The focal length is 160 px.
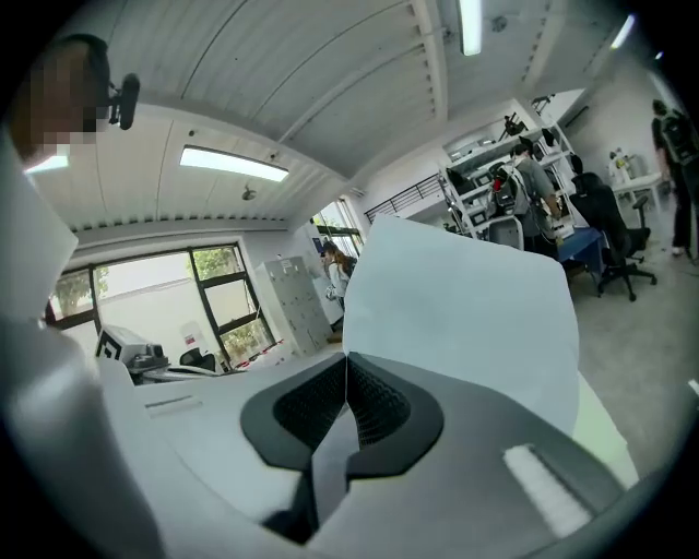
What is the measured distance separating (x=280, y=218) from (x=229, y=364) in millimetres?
3111

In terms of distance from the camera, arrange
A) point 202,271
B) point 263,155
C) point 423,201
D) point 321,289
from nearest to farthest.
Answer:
point 263,155
point 202,271
point 321,289
point 423,201

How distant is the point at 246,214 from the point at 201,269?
1289 mm

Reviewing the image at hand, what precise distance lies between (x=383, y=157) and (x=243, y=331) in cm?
394.5

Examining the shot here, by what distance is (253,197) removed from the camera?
184.3 cm

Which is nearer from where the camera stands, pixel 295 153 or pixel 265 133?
pixel 265 133

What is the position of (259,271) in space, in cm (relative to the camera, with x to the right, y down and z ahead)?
(-161.8, -3.0, 266.5)

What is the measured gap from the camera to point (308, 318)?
9.727 feet

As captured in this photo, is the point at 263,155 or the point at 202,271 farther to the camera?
the point at 202,271

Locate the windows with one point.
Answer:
(164,301)

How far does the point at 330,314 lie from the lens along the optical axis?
11.181 feet

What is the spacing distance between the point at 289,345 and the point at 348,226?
4562 millimetres

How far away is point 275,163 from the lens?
189.4cm

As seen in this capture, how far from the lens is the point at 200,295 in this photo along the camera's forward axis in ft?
6.85

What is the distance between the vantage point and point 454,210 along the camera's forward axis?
2.17m

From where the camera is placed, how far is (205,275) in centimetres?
231.0

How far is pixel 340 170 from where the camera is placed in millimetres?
2532

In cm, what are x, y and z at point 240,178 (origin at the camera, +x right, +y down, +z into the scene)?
(-152.8, -130.6, 183.3)
